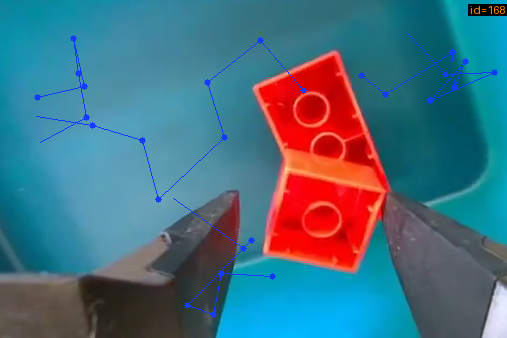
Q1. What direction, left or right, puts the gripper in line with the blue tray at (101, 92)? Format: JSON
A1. {"answer": "left"}

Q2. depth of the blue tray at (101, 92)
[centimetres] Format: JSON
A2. {"answer_cm": 15.5}

